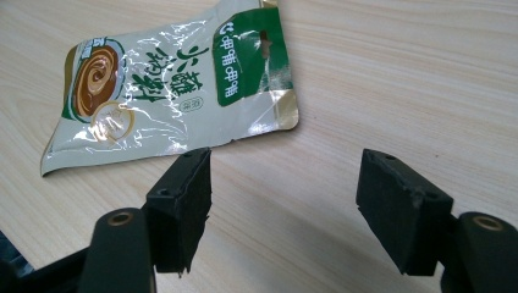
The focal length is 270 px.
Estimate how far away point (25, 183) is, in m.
0.18
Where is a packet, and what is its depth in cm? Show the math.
Location: (177, 86)
Opposite edges: (64, 104), (287, 59)
Apparent span = √((287 - 64)² + (104 - 59)²) = 227 px
Actual span ≈ 15.6 cm
Depth = focal length × actual span / apparent span = 270 × 15.6 / 227 = 18.6 cm
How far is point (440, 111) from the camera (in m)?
0.14
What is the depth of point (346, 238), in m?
0.13
